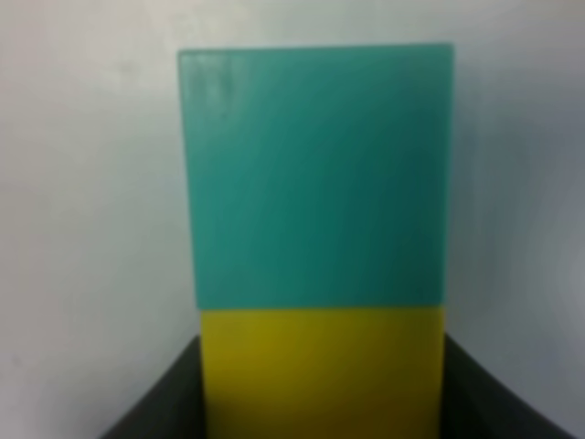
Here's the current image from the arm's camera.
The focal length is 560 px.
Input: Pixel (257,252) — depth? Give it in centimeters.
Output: Roughly 9.3 centimeters from the viewpoint.
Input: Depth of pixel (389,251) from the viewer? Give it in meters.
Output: It's about 0.094 meters away.
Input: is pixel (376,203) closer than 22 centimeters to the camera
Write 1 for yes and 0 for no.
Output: 1
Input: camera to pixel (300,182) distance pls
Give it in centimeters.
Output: Its depth is about 9.1 centimeters.
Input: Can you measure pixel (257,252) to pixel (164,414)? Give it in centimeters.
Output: It's about 3.2 centimeters.
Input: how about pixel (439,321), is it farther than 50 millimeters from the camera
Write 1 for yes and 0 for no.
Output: 1
